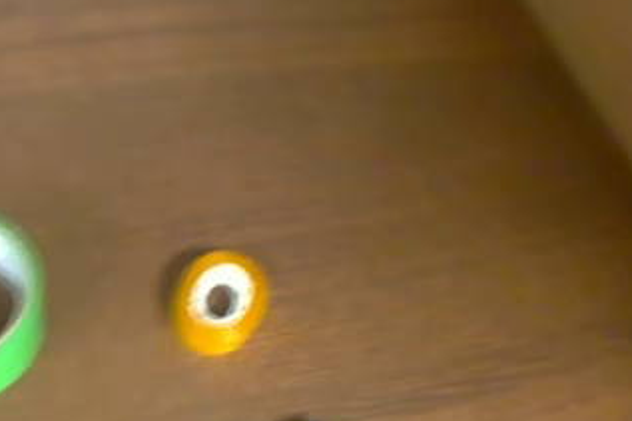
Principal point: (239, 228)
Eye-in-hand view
Relative to the camera, what is the 3D location of the smaller amber tape roll? Give three values in cm along the axes x right, y down, z forward.
(-1.2, 3.9, 39.3)
